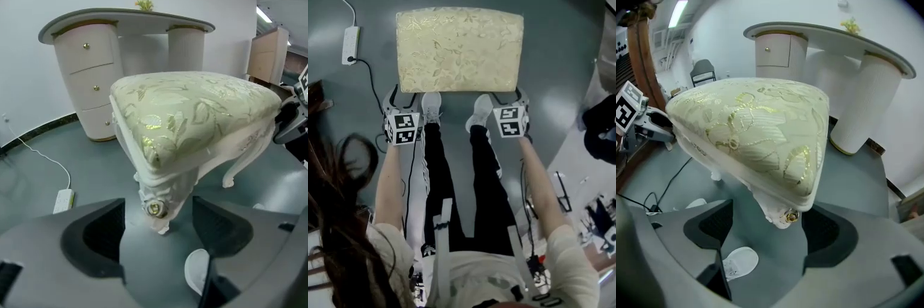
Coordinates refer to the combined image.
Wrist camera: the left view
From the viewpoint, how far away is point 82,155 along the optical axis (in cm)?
65.5

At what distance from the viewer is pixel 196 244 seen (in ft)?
0.987

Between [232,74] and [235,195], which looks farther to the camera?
[232,74]

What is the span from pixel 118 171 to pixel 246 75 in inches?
86.72

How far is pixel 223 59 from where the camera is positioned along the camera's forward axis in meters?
0.931

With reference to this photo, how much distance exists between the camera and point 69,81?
42.9cm

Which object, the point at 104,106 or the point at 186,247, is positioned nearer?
the point at 186,247

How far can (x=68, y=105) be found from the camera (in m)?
0.917

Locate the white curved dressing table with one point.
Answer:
[125,26]

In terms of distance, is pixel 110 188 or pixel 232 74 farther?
pixel 232 74

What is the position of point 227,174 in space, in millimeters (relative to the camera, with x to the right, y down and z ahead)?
(294, 85, 374)

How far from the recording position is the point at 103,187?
1.639 ft

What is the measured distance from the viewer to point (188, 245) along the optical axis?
301 mm

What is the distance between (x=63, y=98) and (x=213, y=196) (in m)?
1.475

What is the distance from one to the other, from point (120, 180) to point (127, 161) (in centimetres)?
12.8

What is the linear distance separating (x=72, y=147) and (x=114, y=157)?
41.5 centimetres

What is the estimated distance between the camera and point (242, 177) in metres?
0.444

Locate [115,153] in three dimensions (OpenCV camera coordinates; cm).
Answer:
(-24.5, -0.3, 65.3)
